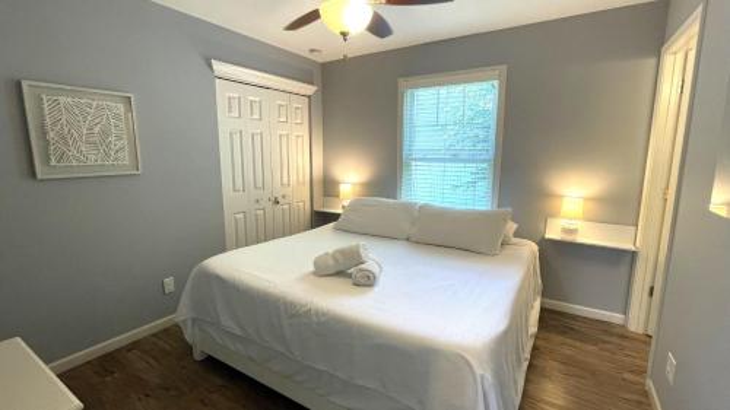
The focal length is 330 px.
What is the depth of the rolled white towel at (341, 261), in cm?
192.7
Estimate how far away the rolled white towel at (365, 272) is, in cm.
180.7
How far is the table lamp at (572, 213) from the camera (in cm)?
265.6
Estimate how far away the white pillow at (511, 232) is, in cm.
261.3
